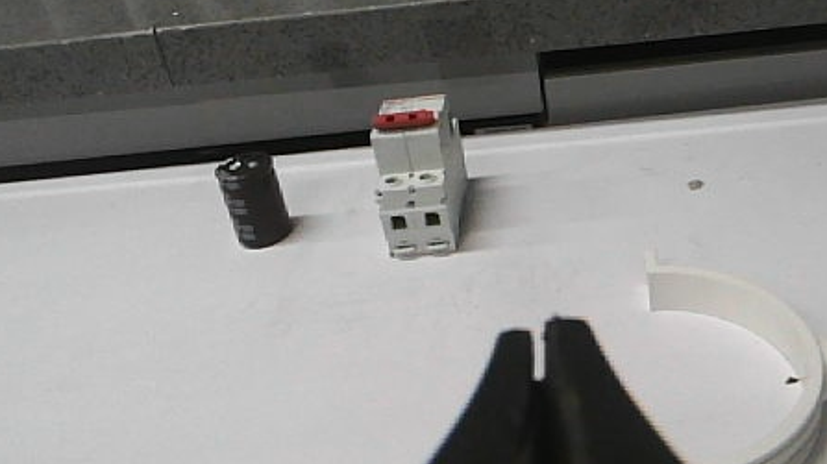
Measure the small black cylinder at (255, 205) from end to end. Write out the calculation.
Real size ≈ 5.3 cm
Endpoints: (239, 156), (269, 245)
Size in pixels = √((269 - 239)² + (245 - 156)²) = 94 px
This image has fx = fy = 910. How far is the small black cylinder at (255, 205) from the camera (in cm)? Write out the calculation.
Depth = focal length · real size / size in pixels = 910 · 5.3 / 94 = 51.3 cm
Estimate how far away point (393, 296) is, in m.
0.453
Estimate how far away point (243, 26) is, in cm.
55.1
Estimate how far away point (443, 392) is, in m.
0.387
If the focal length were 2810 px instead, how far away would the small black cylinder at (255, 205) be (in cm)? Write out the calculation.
Depth = focal length · real size / size in pixels = 2810 · 5.3 / 94 = 158.4 cm
